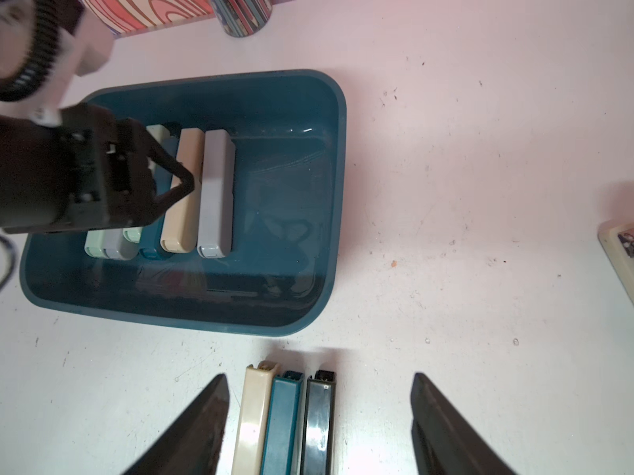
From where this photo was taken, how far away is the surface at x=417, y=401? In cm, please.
8.9 cm
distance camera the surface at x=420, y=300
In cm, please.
26.8 cm
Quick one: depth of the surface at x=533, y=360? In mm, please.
237 mm
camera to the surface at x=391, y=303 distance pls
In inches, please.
10.8 in
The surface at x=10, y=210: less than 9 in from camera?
Yep
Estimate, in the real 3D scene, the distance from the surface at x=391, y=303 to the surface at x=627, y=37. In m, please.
0.380 m
